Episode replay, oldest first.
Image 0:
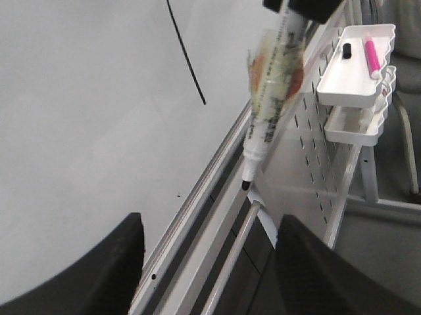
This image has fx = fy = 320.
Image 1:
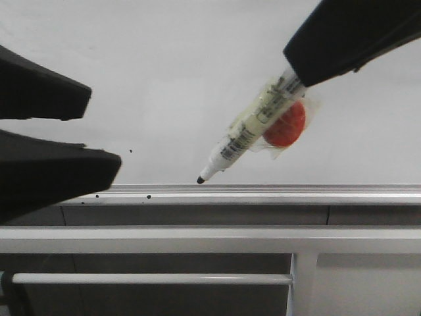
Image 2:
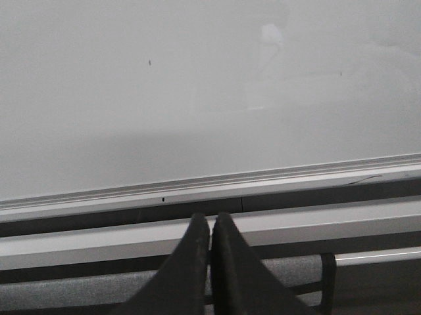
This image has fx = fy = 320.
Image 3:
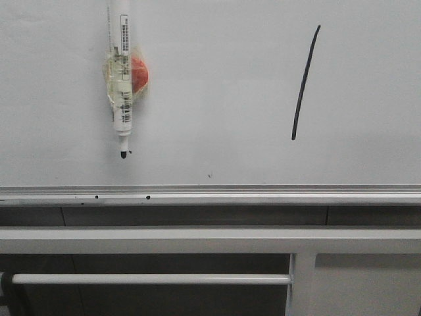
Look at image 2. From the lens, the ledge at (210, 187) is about 230 mm away.
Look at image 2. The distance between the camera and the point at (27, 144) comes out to 232 mm.
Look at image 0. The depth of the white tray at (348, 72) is 540 mm.
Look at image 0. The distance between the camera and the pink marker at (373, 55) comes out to 550 mm.
